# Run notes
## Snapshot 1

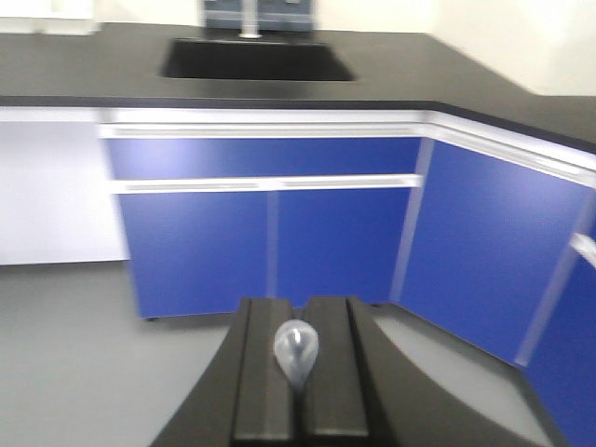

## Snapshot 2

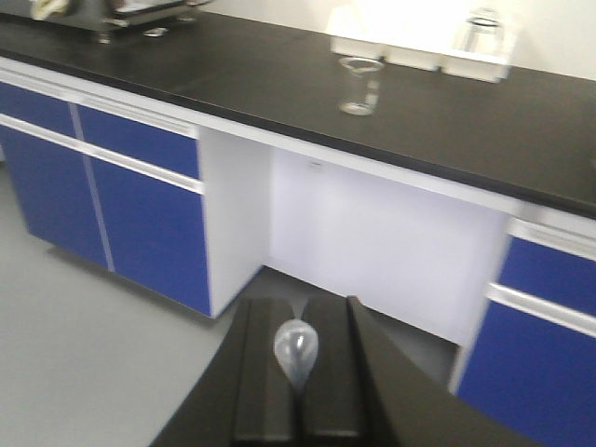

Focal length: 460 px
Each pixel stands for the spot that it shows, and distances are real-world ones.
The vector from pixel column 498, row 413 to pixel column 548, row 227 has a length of 43.7 cm.
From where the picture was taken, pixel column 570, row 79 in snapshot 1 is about 119.4 cm away.
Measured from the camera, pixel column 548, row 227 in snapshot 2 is 74.0 cm away.
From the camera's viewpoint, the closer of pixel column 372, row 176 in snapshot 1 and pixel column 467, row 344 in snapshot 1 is pixel column 372, row 176 in snapshot 1.
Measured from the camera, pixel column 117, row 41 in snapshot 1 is 137.1 cm away.
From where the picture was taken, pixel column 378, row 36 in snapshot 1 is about 163.1 cm away.
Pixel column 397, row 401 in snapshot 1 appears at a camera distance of 7.4 cm.
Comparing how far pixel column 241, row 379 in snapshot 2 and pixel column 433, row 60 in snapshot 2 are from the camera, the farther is pixel column 433, row 60 in snapshot 2.
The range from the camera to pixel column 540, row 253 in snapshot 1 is 106.3 cm.
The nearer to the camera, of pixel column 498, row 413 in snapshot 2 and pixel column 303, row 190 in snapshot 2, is pixel column 498, row 413 in snapshot 2.
